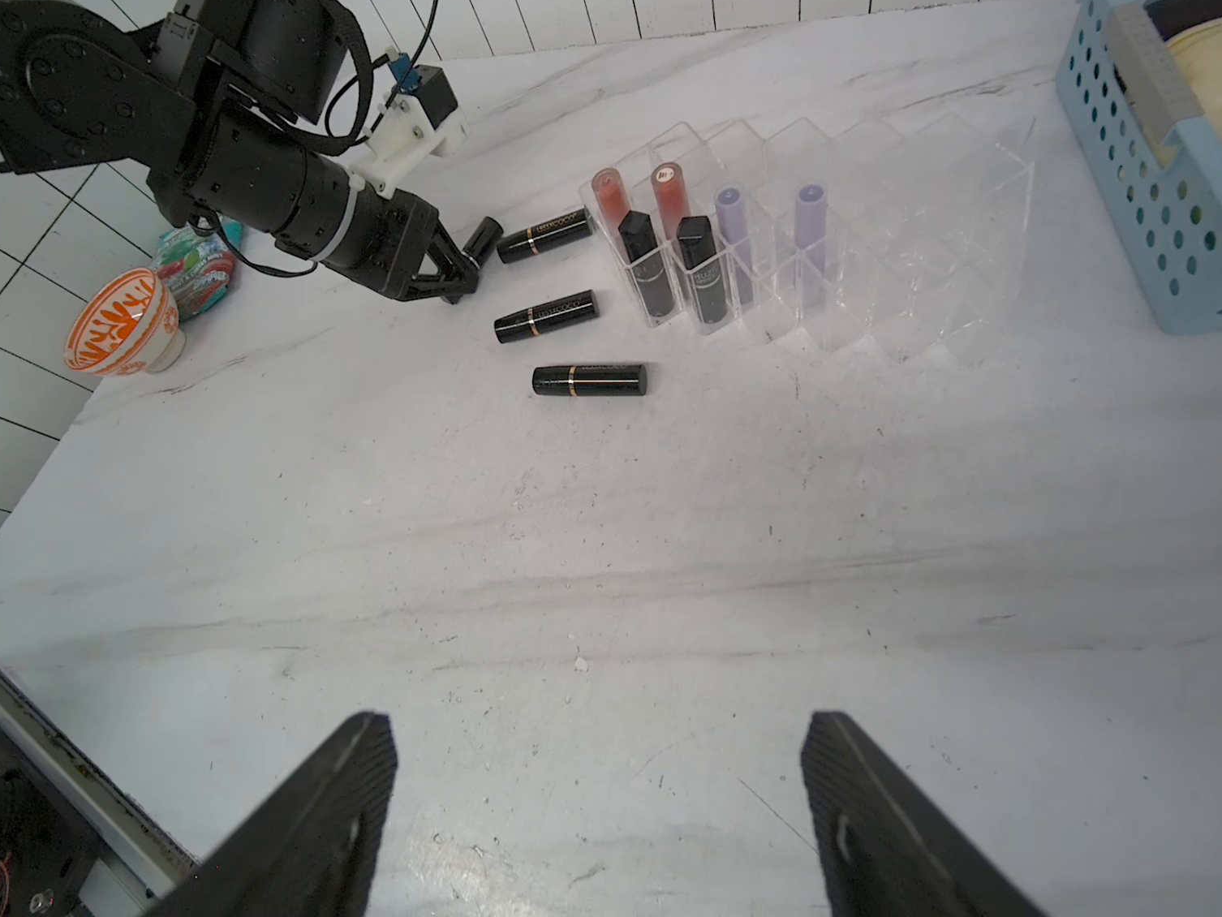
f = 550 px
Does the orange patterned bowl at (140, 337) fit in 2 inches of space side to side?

Nope.

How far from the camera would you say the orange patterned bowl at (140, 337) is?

20.6 inches.

